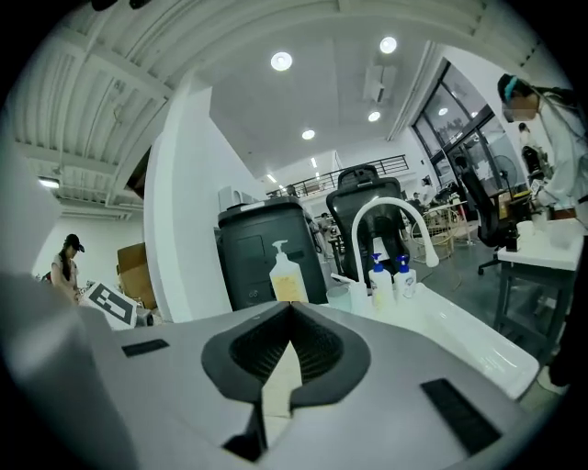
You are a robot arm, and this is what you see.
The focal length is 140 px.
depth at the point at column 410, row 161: 453.0 centimetres
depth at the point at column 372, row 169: 82.3 centimetres
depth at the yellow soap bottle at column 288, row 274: 42.4 centimetres
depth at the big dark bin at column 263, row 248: 72.9 centimetres
